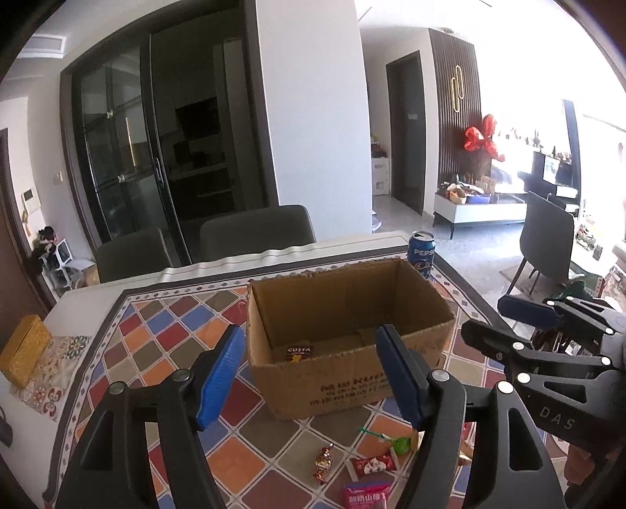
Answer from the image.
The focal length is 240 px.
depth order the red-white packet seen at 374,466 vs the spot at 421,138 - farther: the spot at 421,138
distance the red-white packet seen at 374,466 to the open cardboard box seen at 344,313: 24.2 cm
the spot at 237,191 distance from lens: 158.4 cm
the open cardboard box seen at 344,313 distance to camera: 38.5 cm
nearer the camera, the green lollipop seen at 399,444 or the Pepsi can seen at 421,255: the green lollipop
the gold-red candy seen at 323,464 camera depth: 21.9 cm
